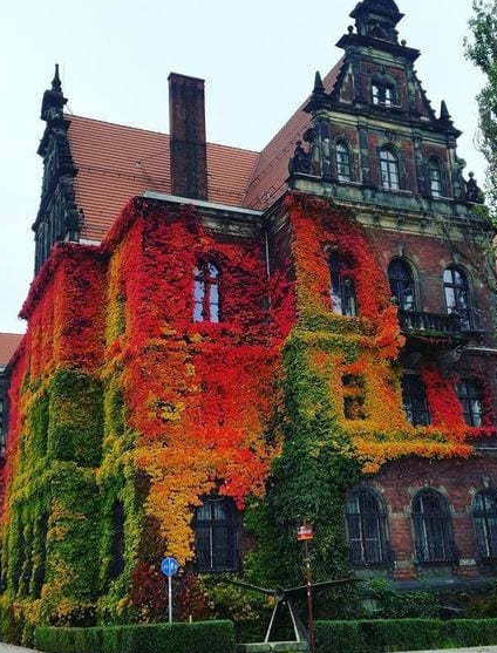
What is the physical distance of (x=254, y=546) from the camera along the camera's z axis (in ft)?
87.1

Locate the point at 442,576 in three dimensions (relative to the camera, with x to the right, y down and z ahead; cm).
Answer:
(576, 741, 2636)

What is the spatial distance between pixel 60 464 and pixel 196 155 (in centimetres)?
1198

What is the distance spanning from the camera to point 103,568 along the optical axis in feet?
89.3

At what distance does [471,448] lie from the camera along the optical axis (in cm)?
2812

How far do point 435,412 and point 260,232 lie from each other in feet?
27.6

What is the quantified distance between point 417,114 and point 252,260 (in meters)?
8.32

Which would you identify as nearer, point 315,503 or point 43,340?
point 315,503

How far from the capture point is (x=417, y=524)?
87.7 feet

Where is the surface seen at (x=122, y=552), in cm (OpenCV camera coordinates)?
(-375, 673, 2656)

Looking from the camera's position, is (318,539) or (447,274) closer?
(318,539)

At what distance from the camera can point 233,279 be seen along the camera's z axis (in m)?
29.5

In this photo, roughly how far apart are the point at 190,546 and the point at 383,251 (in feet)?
38.0

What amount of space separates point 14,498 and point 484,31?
79.4 ft

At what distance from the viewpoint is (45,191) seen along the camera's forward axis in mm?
36017

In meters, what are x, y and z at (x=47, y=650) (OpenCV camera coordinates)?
(-5.79, 9.32, 25.76)

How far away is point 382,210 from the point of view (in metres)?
29.9

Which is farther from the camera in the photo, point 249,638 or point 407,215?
point 407,215

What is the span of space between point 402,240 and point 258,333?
594cm

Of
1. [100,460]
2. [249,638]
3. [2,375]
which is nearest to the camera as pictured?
[249,638]

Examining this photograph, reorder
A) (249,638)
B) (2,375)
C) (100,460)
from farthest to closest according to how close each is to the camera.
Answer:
1. (2,375)
2. (100,460)
3. (249,638)

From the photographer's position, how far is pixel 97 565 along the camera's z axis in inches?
1096

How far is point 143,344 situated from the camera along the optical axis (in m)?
27.0
